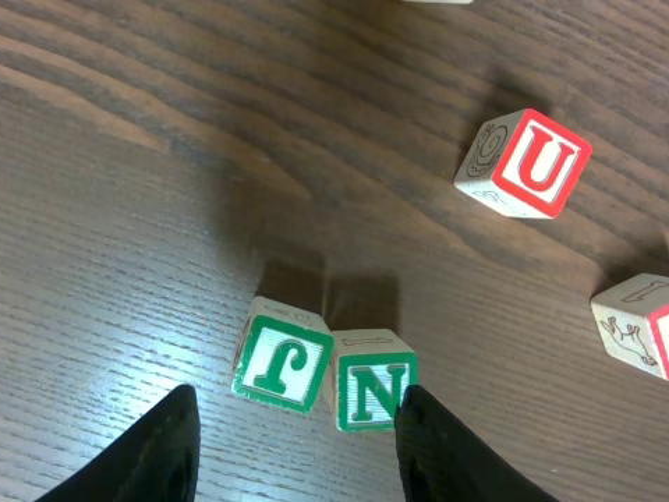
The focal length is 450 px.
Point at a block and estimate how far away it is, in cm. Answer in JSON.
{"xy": [519, 173], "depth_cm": 16.0}
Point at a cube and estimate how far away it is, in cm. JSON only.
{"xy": [283, 354], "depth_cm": 15.8}
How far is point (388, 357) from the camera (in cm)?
16.2
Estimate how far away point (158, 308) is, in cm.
18.1
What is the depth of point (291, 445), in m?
0.19
